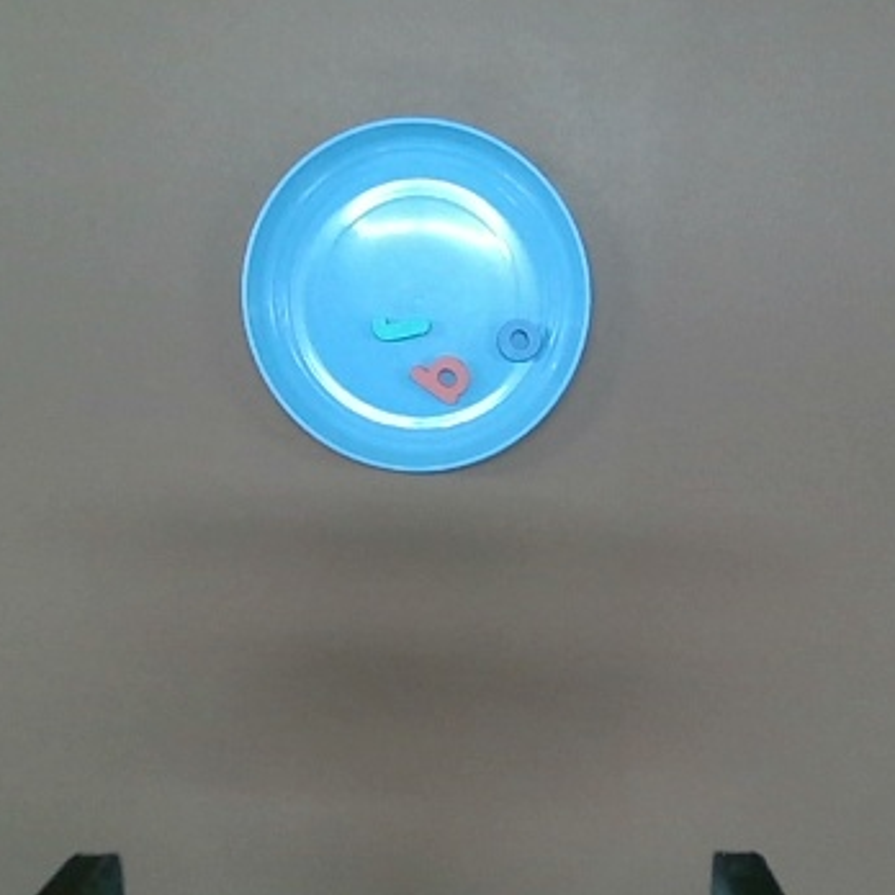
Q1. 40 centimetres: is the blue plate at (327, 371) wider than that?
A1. no

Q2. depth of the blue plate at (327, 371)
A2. It's about 59 centimetres away.

